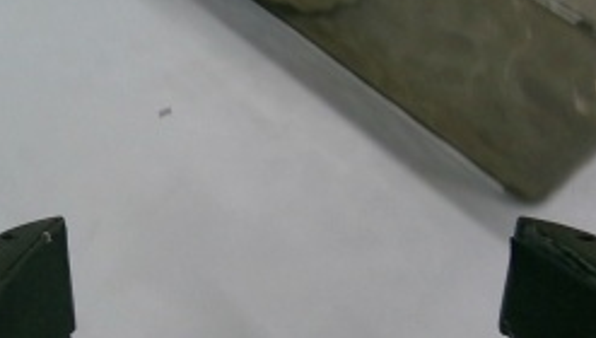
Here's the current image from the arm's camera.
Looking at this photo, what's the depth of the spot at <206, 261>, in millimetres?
about 188 mm
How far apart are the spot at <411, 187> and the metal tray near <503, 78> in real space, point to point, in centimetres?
about 5.1 cm
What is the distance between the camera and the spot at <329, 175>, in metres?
about 0.214 m
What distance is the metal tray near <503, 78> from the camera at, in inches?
about 7.7 in
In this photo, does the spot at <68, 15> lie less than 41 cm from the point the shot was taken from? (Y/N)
Y
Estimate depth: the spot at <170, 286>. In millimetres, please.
about 182 mm
